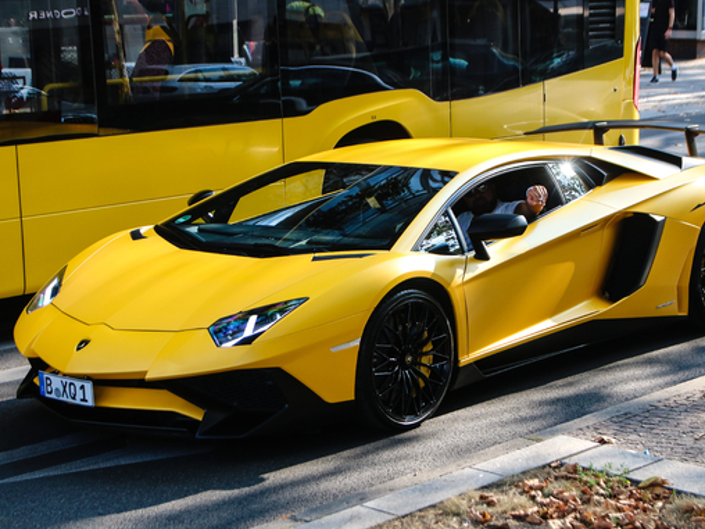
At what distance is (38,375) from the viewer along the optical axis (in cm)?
514

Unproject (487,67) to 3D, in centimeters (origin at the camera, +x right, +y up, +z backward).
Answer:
(127, 186, -1028)

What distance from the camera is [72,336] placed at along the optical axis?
5.06m

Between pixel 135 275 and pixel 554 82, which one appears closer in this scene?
pixel 135 275

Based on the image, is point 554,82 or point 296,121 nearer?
point 296,121

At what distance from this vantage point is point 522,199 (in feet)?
19.9

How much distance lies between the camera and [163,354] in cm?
471

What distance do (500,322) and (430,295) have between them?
0.54 meters

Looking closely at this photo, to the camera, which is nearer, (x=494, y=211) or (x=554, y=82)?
(x=494, y=211)

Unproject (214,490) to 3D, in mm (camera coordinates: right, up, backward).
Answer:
(-584, -957, -4612)

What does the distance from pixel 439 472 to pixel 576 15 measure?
7.49m

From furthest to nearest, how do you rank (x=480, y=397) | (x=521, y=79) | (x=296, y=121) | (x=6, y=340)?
(x=521, y=79)
(x=296, y=121)
(x=6, y=340)
(x=480, y=397)

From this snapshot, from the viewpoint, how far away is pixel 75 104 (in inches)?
305

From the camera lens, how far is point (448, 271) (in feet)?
17.5

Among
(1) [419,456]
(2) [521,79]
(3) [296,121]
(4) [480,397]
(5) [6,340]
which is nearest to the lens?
(1) [419,456]

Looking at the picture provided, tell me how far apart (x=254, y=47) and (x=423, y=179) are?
341 cm

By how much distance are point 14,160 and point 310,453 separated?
3.51m

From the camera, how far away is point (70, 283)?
18.5 feet

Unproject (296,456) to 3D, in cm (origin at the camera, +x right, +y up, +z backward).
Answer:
(-26, -88, -500)

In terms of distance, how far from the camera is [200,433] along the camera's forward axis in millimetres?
4682

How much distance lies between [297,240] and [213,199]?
1.12 meters

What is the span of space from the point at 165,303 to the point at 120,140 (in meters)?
3.20

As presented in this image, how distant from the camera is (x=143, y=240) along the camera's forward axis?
19.8 ft
